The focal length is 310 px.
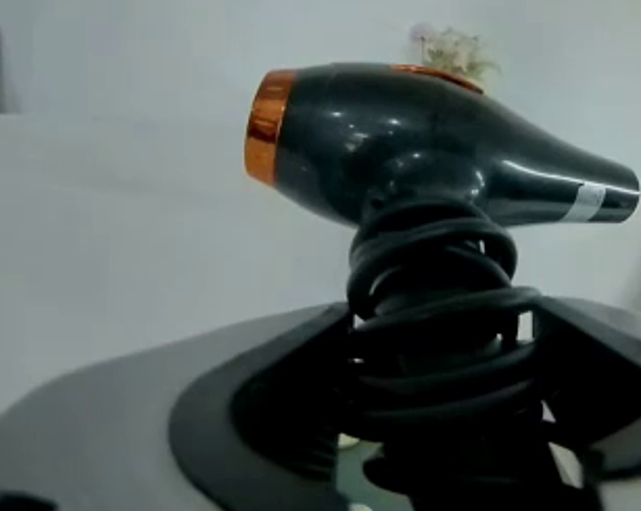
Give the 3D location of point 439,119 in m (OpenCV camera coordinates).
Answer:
(0.045, -0.052, 0.108)

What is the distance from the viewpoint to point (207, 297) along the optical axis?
1.102m

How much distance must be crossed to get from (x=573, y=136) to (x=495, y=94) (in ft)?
1.079

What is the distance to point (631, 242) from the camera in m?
0.939

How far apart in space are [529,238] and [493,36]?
2.274ft

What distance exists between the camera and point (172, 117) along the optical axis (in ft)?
2.607

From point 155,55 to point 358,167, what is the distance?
0.871m

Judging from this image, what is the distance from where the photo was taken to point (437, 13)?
58.3 centimetres

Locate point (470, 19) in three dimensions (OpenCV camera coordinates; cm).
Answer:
(35.1, -58.8, 57.7)

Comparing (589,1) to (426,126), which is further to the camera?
(589,1)

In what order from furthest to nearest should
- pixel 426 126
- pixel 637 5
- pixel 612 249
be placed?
pixel 612 249, pixel 637 5, pixel 426 126

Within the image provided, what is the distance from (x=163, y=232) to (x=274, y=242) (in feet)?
1.107

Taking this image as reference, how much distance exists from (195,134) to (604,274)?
5.245 ft

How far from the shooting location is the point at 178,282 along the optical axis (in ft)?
3.544

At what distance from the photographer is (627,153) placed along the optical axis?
72.5 cm

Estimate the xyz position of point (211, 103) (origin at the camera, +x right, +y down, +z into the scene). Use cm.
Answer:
(-29.6, -36.4, 76.5)

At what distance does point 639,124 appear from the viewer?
0.658 m

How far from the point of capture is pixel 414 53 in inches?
25.48

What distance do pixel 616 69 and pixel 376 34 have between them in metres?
0.806

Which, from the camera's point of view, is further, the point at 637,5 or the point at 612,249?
the point at 612,249

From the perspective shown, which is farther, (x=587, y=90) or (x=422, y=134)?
(x=587, y=90)

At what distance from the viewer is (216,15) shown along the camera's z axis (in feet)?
2.120

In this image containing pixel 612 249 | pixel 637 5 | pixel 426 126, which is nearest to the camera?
pixel 426 126
